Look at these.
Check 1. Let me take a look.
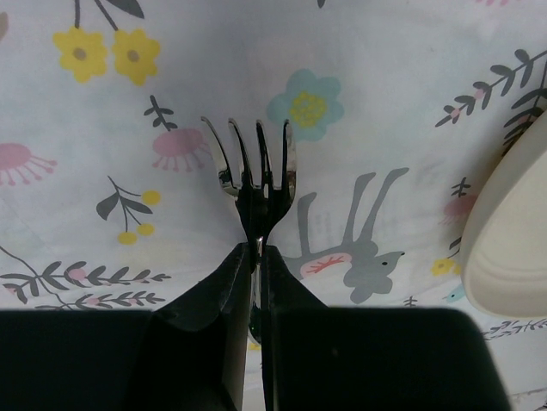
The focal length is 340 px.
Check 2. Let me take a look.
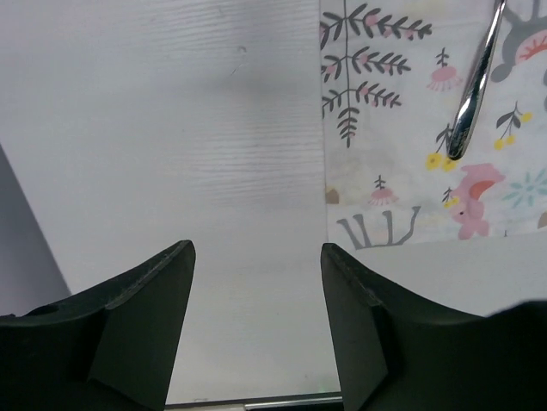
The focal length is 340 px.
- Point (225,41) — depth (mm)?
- The estimated depth of point (225,41) from the camera is 228 mm.
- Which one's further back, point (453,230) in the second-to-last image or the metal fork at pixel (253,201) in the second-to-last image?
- Of point (453,230) in the second-to-last image and the metal fork at pixel (253,201) in the second-to-last image, the camera is farther from point (453,230) in the second-to-last image.
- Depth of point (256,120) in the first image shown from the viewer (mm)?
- Point (256,120) in the first image shown sits 113 mm from the camera.
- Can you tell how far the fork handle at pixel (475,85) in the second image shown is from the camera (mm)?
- The fork handle at pixel (475,85) in the second image shown lies at roughly 244 mm from the camera.
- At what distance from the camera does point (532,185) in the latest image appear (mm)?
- The z-distance from the camera to point (532,185) in the latest image is 285 mm.
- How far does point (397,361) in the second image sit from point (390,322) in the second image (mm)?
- The distance separating point (390,322) in the second image and point (397,361) in the second image is roughly 7 mm.
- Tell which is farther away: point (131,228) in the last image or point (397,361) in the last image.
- For point (131,228) in the last image versus point (397,361) in the last image, the deeper object is point (131,228) in the last image.
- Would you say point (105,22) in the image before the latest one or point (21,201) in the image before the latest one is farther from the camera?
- Of point (105,22) in the image before the latest one and point (21,201) in the image before the latest one, the more distant from the viewpoint is point (21,201) in the image before the latest one.
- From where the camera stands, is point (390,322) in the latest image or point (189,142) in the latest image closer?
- Comparing point (390,322) in the latest image and point (189,142) in the latest image, the smaller distance from the camera belongs to point (390,322) in the latest image.
